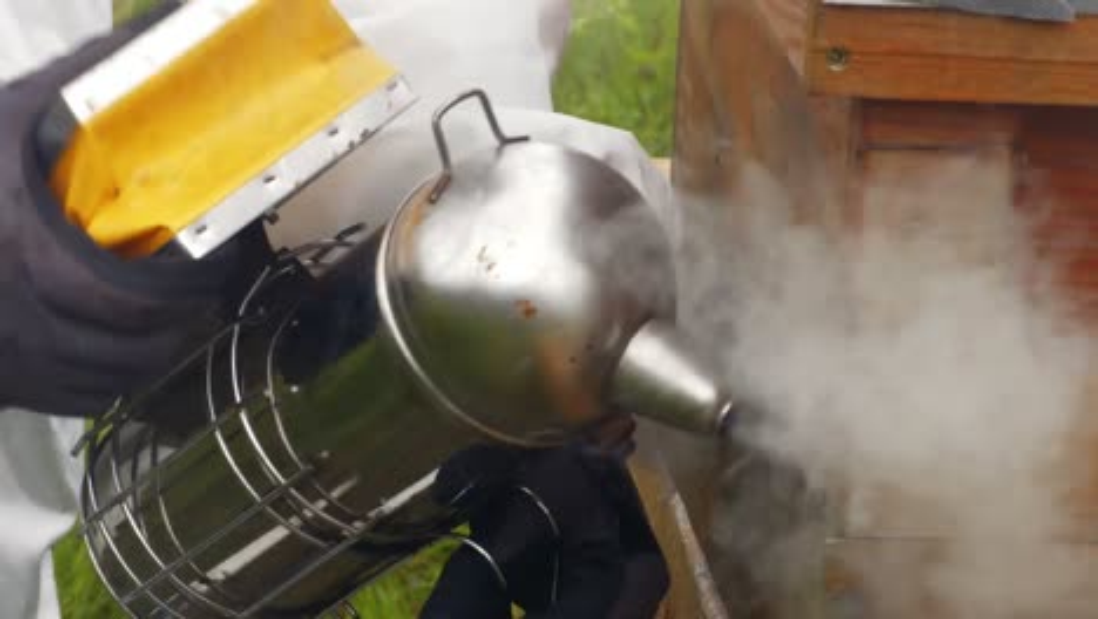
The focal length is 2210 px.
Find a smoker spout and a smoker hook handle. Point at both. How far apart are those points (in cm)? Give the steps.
Smoker spout: at (672, 383), depth ≈ 76.3 cm
Smoker hook handle: at (446, 148), depth ≈ 79.9 cm
Offset in the image plane ≈ 11.5 cm
Depth offset = 79.9 − 76.3 = 3.6 cm
Straight-line distance = √(offset in the image plane² + depth offset²) = √(11.5² + 3.6²) = 12.1 cm
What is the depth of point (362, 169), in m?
0.908
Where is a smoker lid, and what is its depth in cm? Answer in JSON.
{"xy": [524, 287], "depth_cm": 75.3}
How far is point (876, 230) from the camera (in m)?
0.776
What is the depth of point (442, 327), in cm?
76.6
